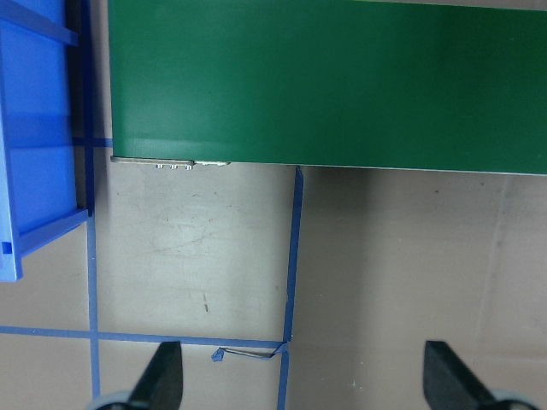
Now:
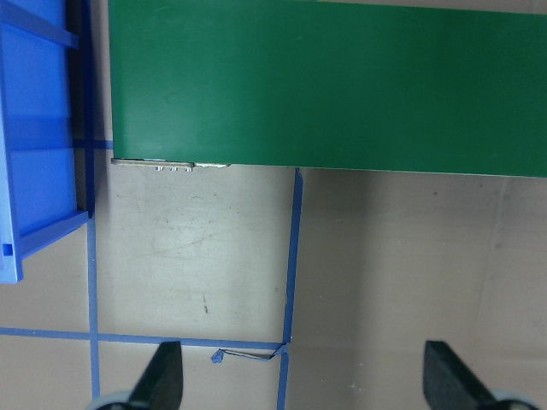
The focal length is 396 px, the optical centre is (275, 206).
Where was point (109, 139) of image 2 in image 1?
[109, 137]
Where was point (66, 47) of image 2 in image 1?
[65, 44]
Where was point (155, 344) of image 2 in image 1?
[156, 343]
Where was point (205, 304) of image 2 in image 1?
[205, 302]
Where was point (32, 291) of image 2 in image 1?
[31, 290]
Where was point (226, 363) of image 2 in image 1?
[227, 362]
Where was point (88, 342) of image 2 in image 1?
[88, 340]
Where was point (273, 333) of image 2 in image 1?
[274, 332]
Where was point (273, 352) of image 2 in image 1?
[273, 350]
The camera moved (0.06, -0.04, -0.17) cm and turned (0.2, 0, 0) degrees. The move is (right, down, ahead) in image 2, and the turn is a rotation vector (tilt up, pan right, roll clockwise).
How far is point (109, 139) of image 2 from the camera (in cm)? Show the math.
Match in image 1: (109, 137)
Lens distortion: small
Corrected for the turn = (109, 137) rotated by (-0.2, 0, 0) degrees = (109, 138)
Shift in y = 138 - 139 = -1 px, too small to triangulate
Depth by eye: about 44.6 cm
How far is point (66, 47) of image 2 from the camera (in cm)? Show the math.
Match in image 1: (65, 44)
Lens distortion: small
Corrected for the turn = (65, 44) rotated by (-0.2, 0, 0) degrees = (65, 46)
Shift in x = 65 - 66 = -1 px, too small to triangulate
Depth by eye: about 40.3 cm
